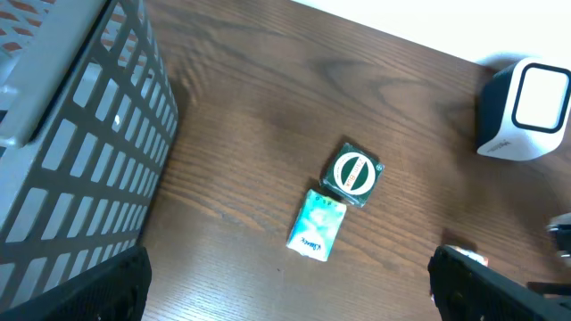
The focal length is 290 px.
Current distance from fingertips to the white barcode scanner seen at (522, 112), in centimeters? 42.4
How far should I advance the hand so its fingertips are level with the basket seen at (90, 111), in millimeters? 90
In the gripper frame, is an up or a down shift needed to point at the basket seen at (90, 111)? up
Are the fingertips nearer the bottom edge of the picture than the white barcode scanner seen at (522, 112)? yes
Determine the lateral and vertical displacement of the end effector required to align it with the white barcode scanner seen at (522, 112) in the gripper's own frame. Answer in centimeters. 30.5 to the right; 3.6 down
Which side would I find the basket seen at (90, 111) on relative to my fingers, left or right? left
